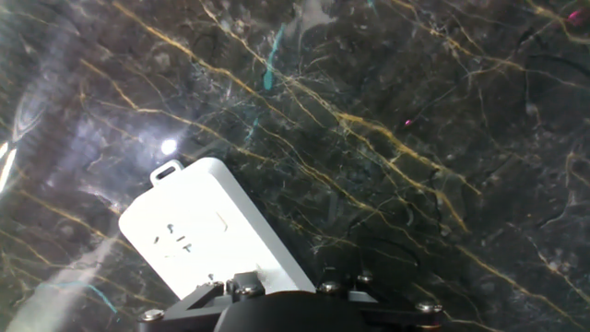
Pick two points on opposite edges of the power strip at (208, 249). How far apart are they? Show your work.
Physical size ≈ 7.6 cm
Edges: (165, 282), (259, 212)
Apparent size = √((259 - 165)² + (282 - 212)²) = 117 px
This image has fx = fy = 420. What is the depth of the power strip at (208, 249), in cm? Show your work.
Depth = focal length · physical size / apparent size = 420 · 7.6 / 117 = 27.3 cm
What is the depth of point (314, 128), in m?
0.255
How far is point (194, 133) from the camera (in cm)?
26.3
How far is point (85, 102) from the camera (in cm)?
26.2
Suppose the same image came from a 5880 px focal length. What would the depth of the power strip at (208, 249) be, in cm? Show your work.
Depth = focal length · physical size / apparent size = 5880 · 7.6 / 117 = 381.9 cm
